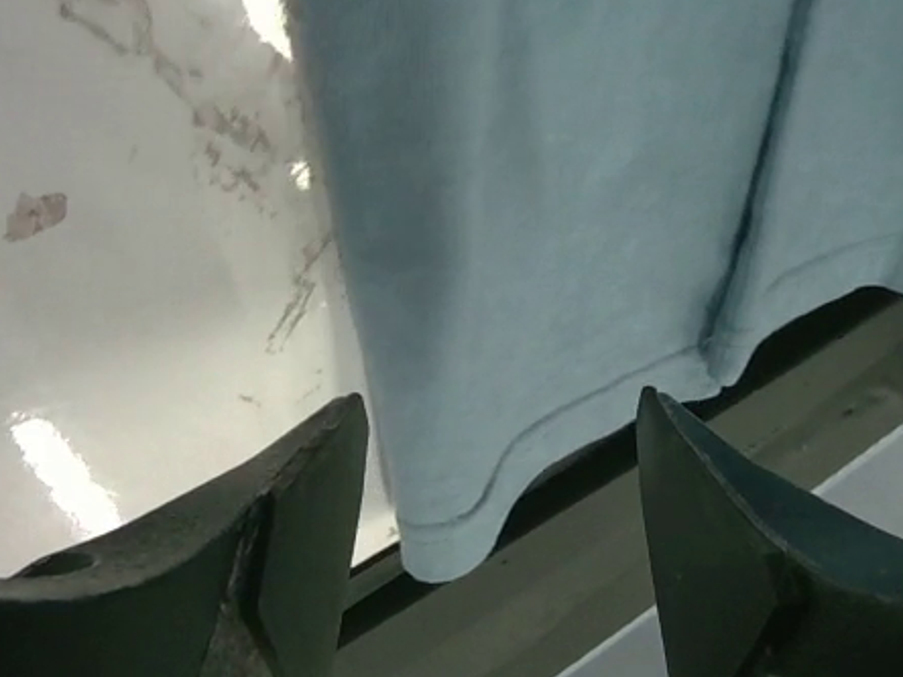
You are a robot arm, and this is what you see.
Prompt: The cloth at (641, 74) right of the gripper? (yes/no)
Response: yes

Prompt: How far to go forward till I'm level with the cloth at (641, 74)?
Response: 85 mm

